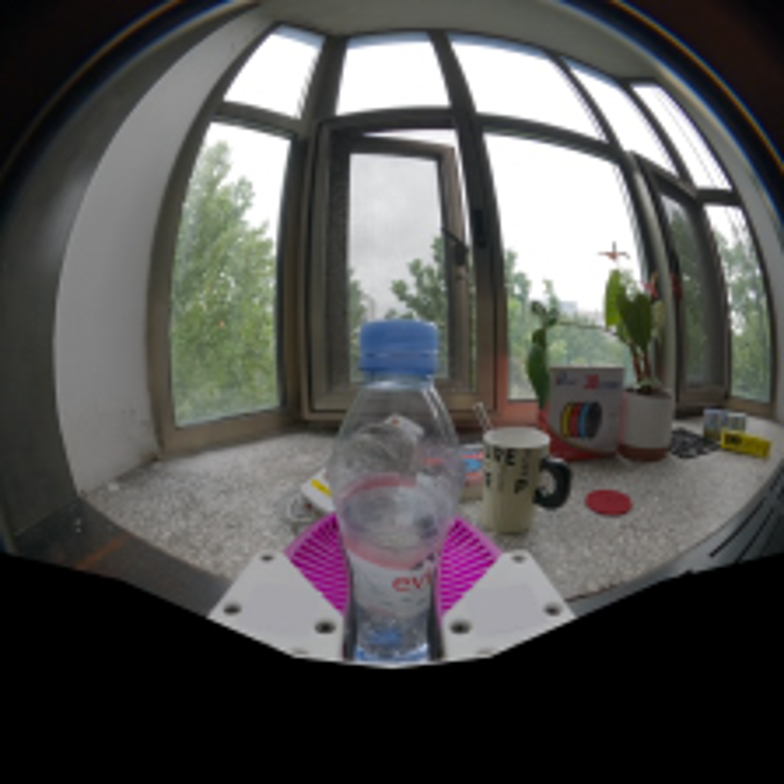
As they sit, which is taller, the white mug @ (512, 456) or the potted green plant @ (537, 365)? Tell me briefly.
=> It's the potted green plant.
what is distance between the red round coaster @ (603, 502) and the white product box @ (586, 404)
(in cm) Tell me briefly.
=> I'd say 24.8 cm.
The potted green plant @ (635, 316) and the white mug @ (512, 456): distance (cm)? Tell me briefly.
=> Approximately 47.4 cm.
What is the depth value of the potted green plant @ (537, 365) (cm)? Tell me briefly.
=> Maybe 55.2 cm.
